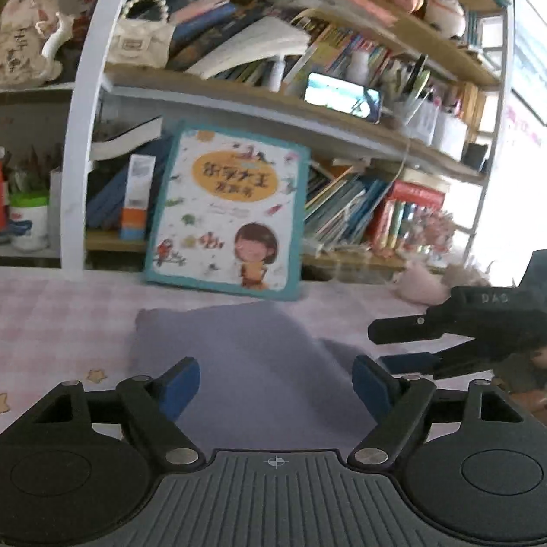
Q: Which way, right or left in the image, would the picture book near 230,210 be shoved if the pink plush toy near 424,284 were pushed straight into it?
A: left
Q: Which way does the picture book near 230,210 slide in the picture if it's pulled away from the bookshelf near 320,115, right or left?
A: left
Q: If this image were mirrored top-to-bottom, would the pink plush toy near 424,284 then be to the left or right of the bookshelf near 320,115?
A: right
